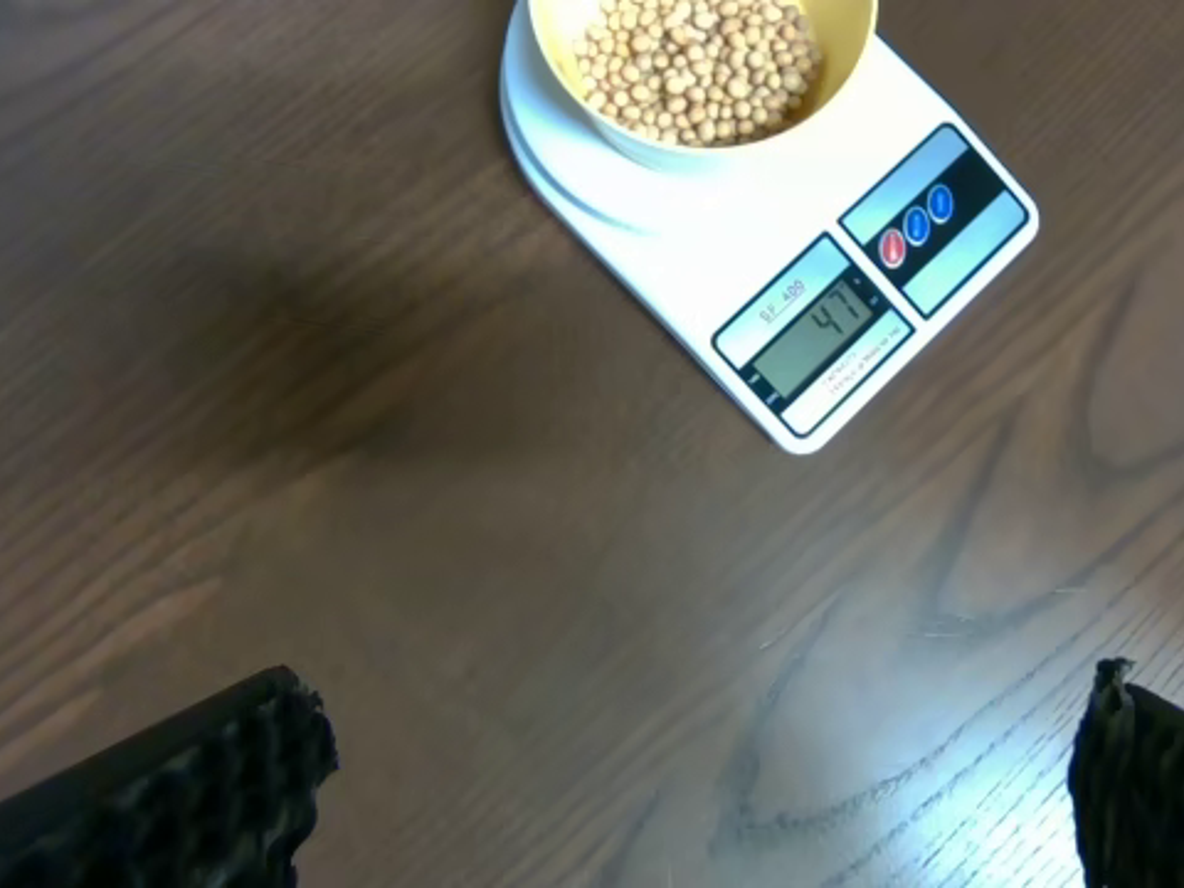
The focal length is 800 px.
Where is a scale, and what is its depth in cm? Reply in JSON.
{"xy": [807, 260], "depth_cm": 32.7}
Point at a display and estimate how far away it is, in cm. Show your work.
Pixel: (834, 319)
Edge pixels: (767, 381), (858, 297)
Size in the image = sqrt((858 - 767)**2 + (381 - 297)**2) = 124 px
True size ~ 5.2 cm
Depth = focal length * true size / size in the image = 800 * 5.2 / 124 = 33.5 cm
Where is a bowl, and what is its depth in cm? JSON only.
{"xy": [682, 159], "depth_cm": 27.8}
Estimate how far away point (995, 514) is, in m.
0.34
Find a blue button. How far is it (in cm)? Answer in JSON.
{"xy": [938, 201], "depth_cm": 33.6}
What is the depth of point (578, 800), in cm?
31.5
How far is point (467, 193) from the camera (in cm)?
34.6
